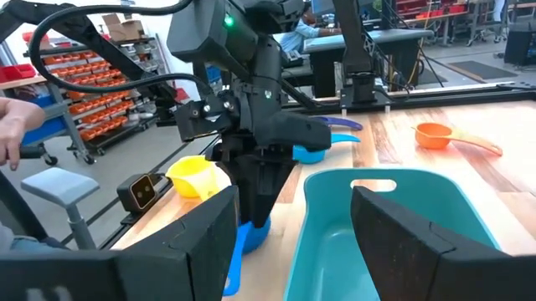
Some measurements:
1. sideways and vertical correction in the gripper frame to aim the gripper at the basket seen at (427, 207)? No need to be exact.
You'd move 15 cm to the right and 10 cm down.
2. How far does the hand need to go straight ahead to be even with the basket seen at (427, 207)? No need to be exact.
About 15 cm along the axis.
